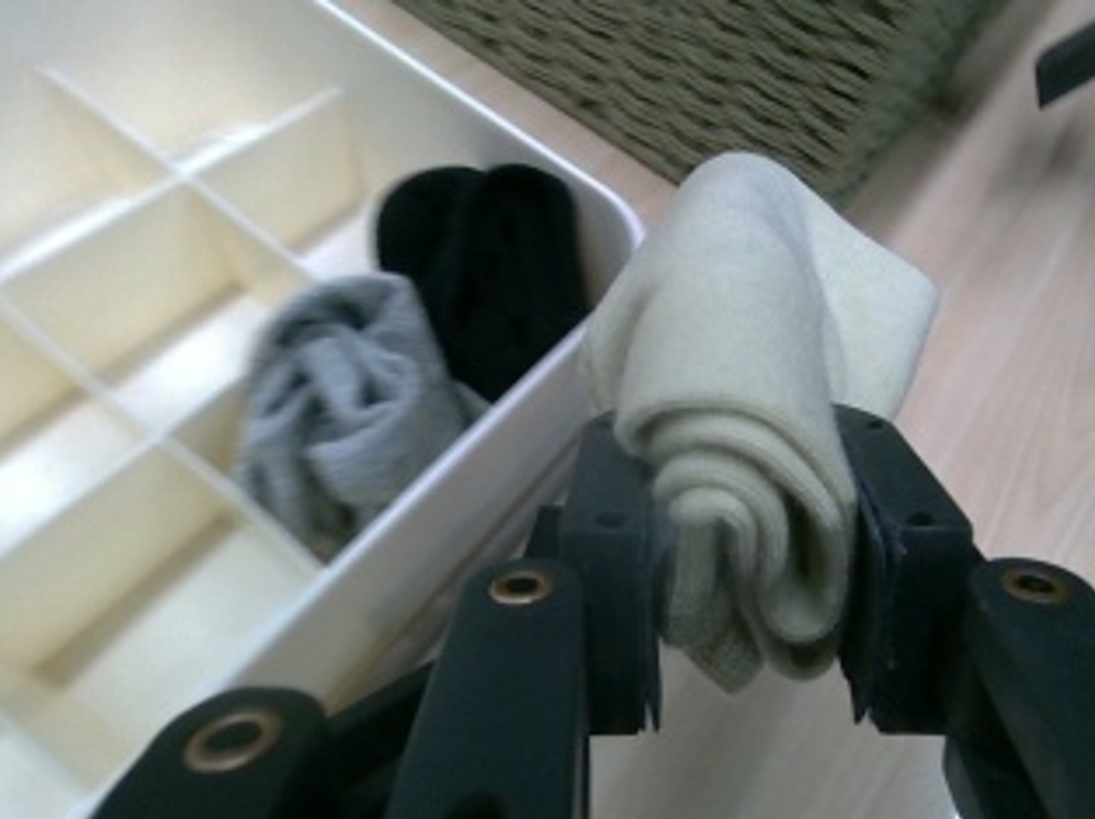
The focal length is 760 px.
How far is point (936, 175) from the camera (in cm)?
35.7
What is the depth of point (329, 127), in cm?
24.8
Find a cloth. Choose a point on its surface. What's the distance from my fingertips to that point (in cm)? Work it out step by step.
Where the fingertips would meet: pixel (728, 468), depth ≈ 11.4 cm
Cloth: pixel (350, 423), depth ≈ 16.4 cm
Ahead = object depth − fingertip depth = 16.4 − 11.4 = 5.0 cm
Right of the fingertips ≈ -7.8 cm
Down from the fingertips ≈ -0.6 cm
Total distance = √(ahead² + right² + down²) = √(5.0² + (-7.8)² + (-0.6)²) = 9.3 cm
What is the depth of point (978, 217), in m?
0.35
